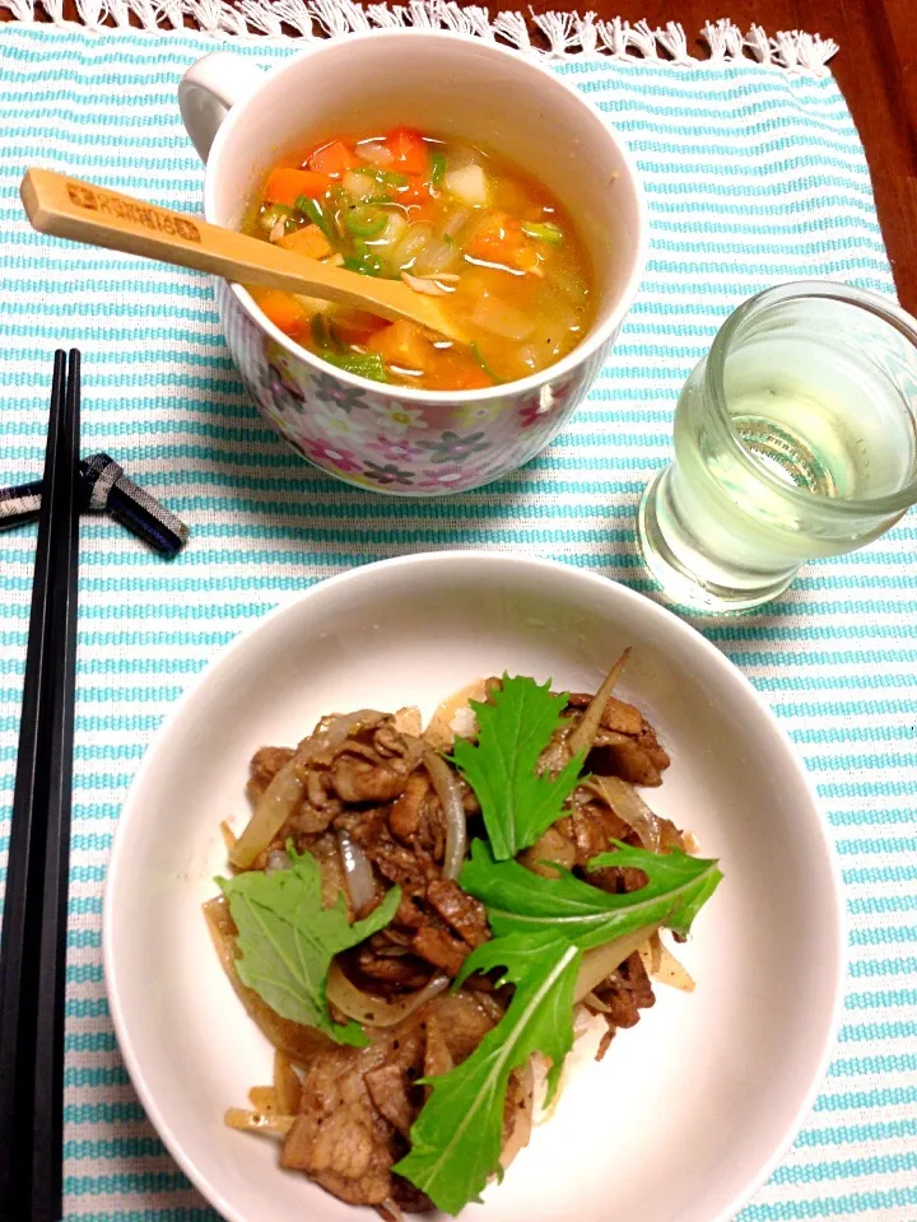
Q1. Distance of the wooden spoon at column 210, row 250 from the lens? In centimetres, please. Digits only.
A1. 34.2

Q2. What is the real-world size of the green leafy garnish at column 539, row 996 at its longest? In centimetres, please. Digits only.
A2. 9.6

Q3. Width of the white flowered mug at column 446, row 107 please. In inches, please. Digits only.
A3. 4.5

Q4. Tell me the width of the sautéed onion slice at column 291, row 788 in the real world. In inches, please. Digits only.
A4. 0.4

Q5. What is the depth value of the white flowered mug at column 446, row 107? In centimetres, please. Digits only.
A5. 40.7

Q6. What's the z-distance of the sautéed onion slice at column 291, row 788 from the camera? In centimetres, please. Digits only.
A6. 38.0

